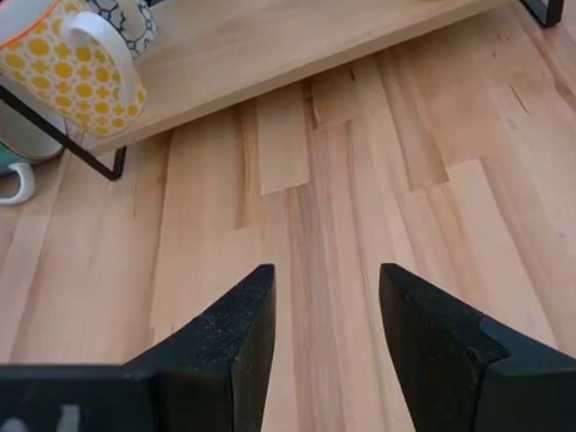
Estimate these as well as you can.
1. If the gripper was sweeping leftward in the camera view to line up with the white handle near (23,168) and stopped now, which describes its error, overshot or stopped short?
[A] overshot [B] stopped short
B
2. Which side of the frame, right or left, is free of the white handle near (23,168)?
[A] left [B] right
B
